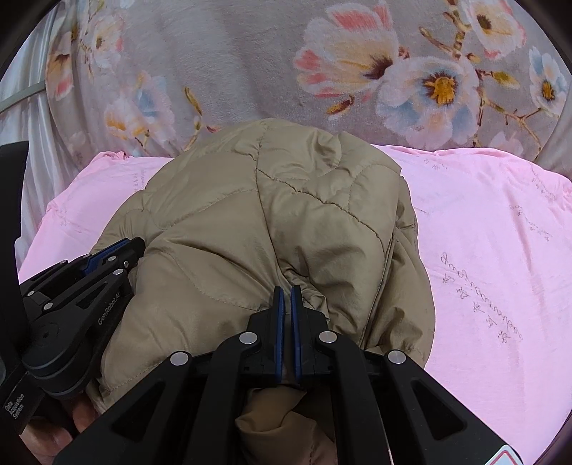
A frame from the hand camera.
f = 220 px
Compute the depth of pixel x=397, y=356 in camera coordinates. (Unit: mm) 63 mm.
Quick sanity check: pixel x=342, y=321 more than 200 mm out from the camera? No.
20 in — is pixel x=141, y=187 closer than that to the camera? Yes.
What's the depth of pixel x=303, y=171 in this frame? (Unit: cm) 15.5 cm.
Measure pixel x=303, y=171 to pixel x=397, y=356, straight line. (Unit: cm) 13.2 cm.
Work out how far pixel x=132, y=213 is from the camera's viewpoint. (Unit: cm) 17.0 cm.
